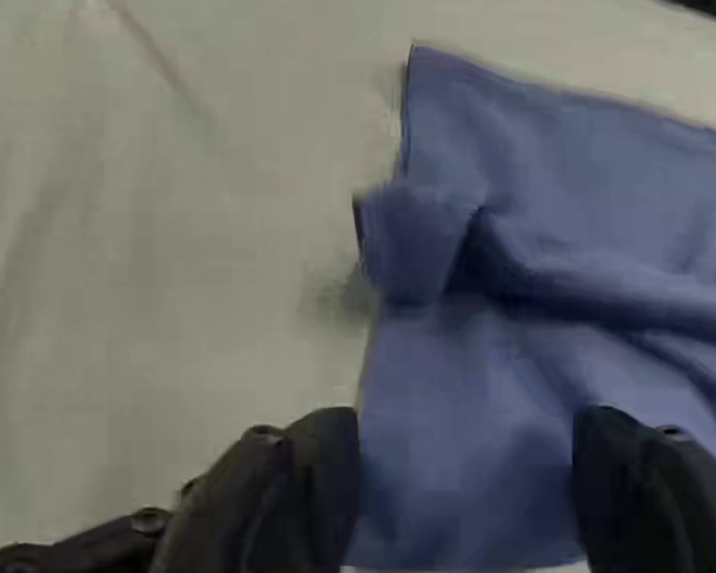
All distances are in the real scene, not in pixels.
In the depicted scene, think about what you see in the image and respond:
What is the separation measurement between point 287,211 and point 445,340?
3.27 inches

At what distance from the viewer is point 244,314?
154 millimetres

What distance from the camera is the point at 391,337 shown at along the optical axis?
153 mm

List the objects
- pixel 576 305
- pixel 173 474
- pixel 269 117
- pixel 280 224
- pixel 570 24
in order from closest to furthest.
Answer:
pixel 173 474 → pixel 576 305 → pixel 280 224 → pixel 269 117 → pixel 570 24

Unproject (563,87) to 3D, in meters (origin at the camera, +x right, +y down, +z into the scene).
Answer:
(0.147, -0.144, 0.280)

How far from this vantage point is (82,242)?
165 mm

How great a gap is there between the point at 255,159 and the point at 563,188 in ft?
0.480

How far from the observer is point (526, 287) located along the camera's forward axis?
5.87 inches

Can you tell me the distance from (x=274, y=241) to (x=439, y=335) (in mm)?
72

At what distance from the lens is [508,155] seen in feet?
0.671

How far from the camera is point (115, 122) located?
21.1cm

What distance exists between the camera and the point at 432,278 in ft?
0.511

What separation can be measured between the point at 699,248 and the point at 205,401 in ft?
0.721

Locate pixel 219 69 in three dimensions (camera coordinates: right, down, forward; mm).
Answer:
(-90, -127, 249)

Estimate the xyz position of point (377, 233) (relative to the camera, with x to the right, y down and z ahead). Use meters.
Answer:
(0.007, -0.018, 0.156)

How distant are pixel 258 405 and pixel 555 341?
10.1 cm

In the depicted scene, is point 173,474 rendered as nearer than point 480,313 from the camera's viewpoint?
Yes

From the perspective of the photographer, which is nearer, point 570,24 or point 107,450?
point 107,450

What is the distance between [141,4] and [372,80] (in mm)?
234

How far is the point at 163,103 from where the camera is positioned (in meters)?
0.224

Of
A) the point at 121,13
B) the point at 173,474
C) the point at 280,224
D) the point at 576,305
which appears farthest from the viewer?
the point at 121,13

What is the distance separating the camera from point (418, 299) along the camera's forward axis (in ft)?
0.523

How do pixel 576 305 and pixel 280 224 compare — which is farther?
pixel 280 224
